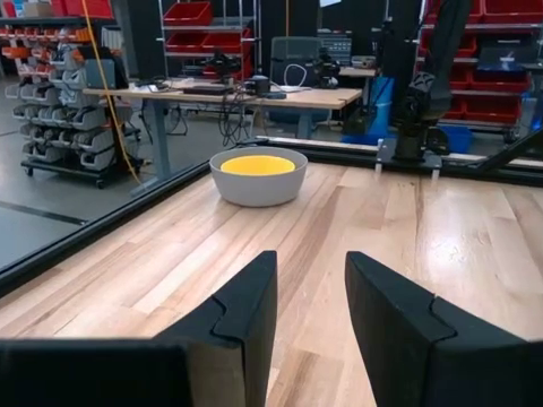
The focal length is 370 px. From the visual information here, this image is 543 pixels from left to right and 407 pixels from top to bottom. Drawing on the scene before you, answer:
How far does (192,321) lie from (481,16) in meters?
4.304

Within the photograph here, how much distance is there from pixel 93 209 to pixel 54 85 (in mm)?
1223

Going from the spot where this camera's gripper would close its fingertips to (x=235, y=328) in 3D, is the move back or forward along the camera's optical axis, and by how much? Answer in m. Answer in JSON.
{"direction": "back", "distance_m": 0.046}

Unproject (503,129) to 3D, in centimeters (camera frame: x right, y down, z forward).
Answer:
(232.0, -73.9, 357.6)

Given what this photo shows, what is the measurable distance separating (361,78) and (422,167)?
10.359 feet

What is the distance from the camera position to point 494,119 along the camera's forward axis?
3.592m

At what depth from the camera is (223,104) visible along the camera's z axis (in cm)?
233.0

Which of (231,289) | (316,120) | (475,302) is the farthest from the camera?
(316,120)

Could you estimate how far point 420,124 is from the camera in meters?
0.693

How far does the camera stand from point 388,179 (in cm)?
70.2

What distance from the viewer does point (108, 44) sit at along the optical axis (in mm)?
2980

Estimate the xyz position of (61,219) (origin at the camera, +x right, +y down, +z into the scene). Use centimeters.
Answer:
(-143.4, 11.3, 252.3)

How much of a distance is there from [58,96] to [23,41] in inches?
20.58

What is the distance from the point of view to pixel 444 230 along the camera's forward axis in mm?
510

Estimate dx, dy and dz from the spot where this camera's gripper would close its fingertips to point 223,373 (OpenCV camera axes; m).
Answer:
(-0.019, 0.003, -0.059)

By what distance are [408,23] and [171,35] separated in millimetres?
2745

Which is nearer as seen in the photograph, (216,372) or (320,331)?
(216,372)

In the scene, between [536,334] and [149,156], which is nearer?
[536,334]

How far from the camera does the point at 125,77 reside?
299.9 centimetres

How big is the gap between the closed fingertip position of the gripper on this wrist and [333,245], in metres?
0.367

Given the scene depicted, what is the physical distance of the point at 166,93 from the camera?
2605 mm

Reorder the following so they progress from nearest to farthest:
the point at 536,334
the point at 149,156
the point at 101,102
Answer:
1. the point at 536,334
2. the point at 101,102
3. the point at 149,156

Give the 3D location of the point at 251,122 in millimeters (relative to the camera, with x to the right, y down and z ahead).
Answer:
(-146, -603, 2746)

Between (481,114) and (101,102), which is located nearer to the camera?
(101,102)

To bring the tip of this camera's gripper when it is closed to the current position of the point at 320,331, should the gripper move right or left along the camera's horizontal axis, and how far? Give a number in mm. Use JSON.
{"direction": "right", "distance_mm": 32}

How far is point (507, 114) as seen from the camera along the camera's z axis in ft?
11.621

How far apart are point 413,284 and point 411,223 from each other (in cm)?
48.0
